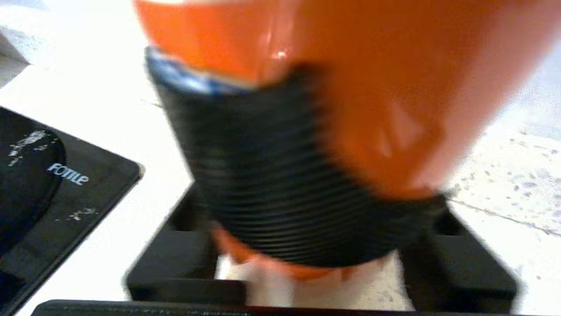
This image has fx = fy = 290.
How far from the camera would you say the spot at (107, 267) is?
1: 0.272 m
2: 0.139 m
Answer: 2
Distance from camera to the spot at (89, 140): does it exceed 0.3 m?
1: No
2: Yes
Answer: 1
Along the optical axis, what's the offset from the spot at (542, 165) to the spot at (74, 30)?
1: 0.183 m
2: 0.086 m
Answer: 2
Are the camera and the spot at (536, 194) separated by more than 0.2 m?
1: No
2: Yes
Answer: 1
Which is at a greater distance from the camera, the spot at (22, 279) or the spot at (168, 142)?
1: the spot at (22, 279)
2: the spot at (168, 142)
Answer: 2
